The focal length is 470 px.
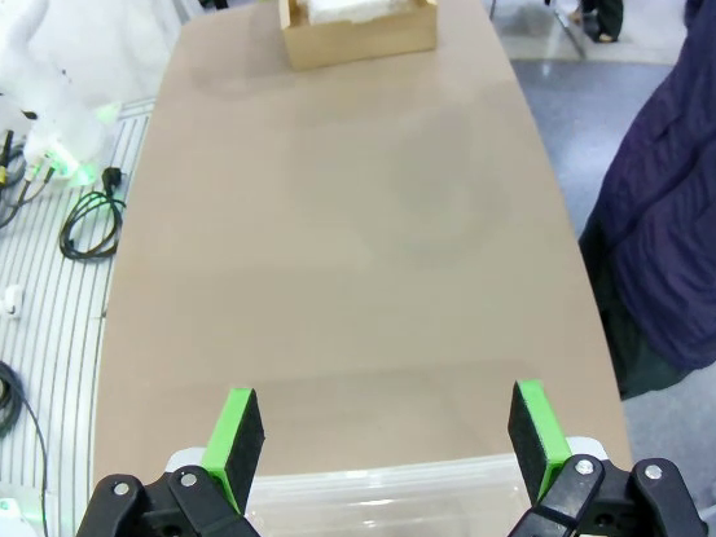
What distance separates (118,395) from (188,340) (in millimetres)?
113

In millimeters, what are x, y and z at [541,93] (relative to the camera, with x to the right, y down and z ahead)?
(818, -784, 1901)

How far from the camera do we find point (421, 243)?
21.65 inches

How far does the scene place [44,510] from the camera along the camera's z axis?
0.547 metres

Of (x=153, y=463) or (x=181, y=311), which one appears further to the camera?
(x=181, y=311)

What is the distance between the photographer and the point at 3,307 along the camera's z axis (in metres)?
0.698

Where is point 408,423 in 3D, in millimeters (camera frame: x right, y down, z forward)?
(50, 156, 455)

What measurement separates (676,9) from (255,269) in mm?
3280

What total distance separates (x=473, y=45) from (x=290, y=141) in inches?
13.94

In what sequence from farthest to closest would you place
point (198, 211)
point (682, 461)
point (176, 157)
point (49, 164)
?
point (682, 461)
point (49, 164)
point (176, 157)
point (198, 211)

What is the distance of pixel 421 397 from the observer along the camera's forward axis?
0.466 meters

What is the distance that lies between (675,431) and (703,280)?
110.3 centimetres

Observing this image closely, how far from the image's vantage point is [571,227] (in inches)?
21.23

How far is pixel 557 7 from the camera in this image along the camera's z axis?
223.8 cm

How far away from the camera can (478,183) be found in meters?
0.582

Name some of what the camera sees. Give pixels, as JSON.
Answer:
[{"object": "cardboard box", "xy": [359, 9]}]

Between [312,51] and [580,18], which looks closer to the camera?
[312,51]

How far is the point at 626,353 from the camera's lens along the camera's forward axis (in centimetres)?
64.2
